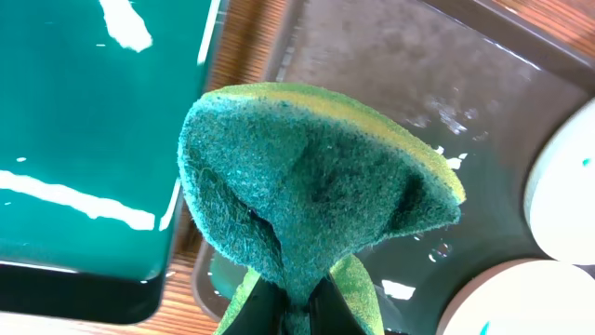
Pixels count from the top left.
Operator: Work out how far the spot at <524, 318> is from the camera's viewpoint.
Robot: 305 millimetres
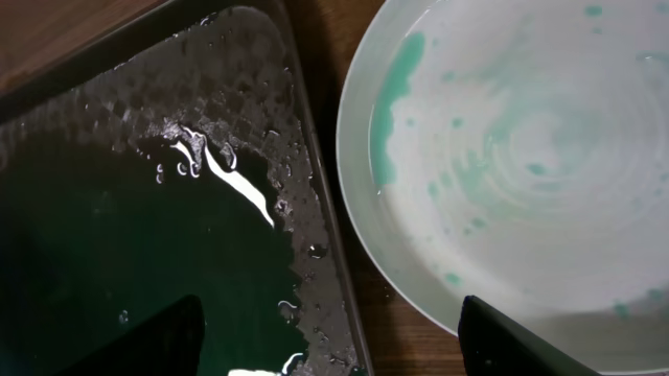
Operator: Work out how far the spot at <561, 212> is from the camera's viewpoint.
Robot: 155 millimetres
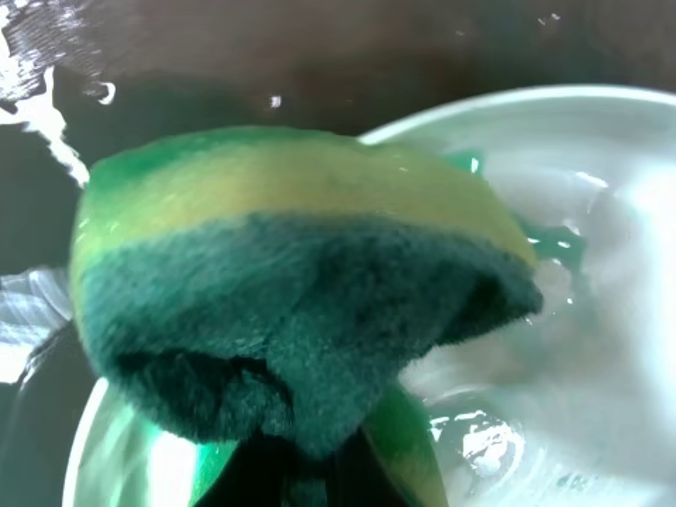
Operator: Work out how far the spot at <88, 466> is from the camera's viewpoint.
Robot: 100 millimetres
